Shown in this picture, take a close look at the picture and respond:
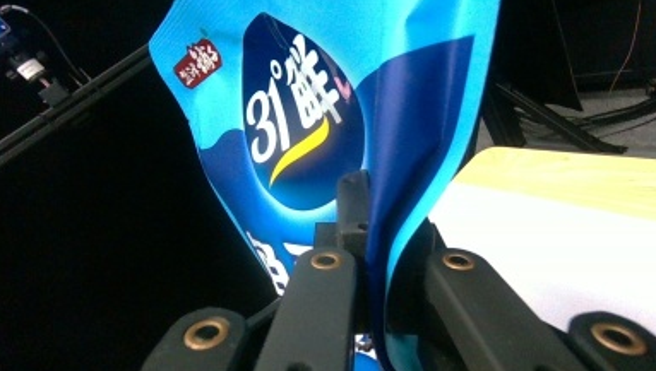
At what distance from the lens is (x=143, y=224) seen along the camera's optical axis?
92.8 centimetres

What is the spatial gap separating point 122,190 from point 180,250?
0.687 feet

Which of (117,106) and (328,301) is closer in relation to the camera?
(328,301)

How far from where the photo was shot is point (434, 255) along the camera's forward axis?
75mm

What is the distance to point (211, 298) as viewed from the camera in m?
1.036

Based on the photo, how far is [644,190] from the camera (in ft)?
1.055

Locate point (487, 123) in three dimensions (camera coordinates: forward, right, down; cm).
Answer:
(143.5, 62.0, -24.0)

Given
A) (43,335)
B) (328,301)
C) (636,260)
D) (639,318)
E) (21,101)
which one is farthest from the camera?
(43,335)

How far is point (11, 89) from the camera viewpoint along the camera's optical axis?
77.6 cm

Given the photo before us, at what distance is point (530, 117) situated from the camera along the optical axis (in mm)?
1338

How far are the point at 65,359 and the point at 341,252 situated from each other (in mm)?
1114

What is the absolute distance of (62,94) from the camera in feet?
2.578

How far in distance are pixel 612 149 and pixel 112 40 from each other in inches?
57.22

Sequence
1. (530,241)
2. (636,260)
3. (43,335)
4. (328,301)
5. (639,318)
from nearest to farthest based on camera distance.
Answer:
1. (328,301)
2. (639,318)
3. (636,260)
4. (530,241)
5. (43,335)

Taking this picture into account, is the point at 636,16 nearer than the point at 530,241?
No

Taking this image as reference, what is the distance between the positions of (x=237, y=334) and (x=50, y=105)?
3.063 feet

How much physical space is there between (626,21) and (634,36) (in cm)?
5.9

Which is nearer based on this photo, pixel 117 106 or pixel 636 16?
pixel 117 106

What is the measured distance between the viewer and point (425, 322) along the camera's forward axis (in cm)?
7.6

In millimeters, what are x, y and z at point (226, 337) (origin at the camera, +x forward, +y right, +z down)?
(57, -15, 23)

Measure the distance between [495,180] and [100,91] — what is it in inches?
32.06

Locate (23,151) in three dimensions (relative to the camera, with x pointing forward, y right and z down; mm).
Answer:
(778, -635, -71)

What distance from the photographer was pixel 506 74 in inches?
51.63
